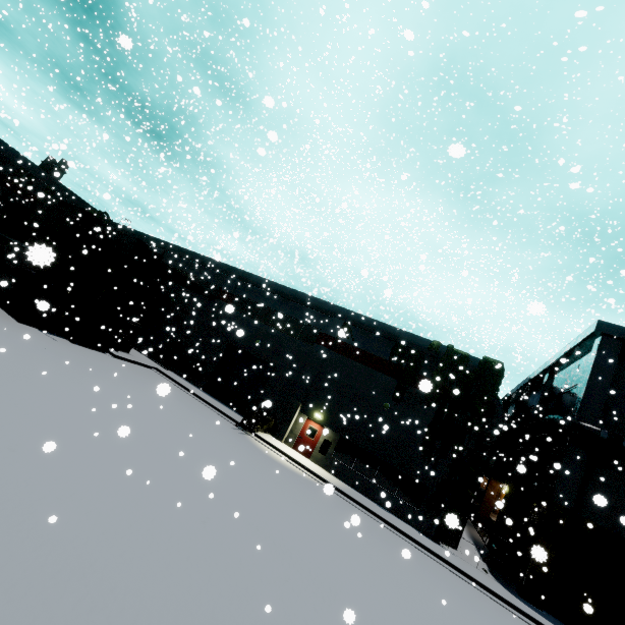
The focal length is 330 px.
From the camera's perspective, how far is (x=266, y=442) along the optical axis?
829 inches

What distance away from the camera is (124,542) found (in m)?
6.50

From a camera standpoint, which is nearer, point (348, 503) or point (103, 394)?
point (103, 394)

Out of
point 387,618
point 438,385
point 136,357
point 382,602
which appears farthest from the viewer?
point 136,357

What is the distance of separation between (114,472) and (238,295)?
21.8m

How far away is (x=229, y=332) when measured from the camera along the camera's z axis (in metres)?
28.3

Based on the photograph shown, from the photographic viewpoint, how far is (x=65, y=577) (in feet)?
16.7

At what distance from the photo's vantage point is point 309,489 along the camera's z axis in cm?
1661

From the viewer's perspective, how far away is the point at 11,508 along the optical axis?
5.86 metres

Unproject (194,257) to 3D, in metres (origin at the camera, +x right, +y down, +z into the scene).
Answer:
(-11.92, -5.57, 33.02)

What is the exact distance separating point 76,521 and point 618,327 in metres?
26.0

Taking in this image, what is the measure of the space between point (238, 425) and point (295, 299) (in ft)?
35.8

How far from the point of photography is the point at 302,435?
75.3 feet

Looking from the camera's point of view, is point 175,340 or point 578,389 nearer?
point 578,389

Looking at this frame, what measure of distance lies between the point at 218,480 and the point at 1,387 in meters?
7.49

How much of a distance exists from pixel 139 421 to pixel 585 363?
88.1ft

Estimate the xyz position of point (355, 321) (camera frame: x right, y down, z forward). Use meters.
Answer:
(3.28, 0.70, 24.75)

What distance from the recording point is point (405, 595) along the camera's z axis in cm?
1057

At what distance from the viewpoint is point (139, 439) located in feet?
38.5

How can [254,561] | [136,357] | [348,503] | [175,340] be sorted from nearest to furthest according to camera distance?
1. [254,561]
2. [348,503]
3. [136,357]
4. [175,340]

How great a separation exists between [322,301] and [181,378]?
1359 centimetres

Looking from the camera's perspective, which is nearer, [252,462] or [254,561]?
[254,561]

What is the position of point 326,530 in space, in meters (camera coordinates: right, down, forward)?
(0.52, 8.36, 12.41)
